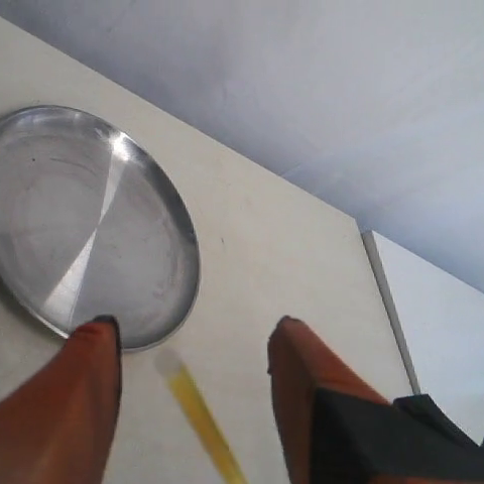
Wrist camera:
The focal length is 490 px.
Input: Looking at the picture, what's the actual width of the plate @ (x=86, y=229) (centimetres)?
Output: approximately 24.9 centimetres
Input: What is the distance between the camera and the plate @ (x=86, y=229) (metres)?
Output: approximately 0.474 metres
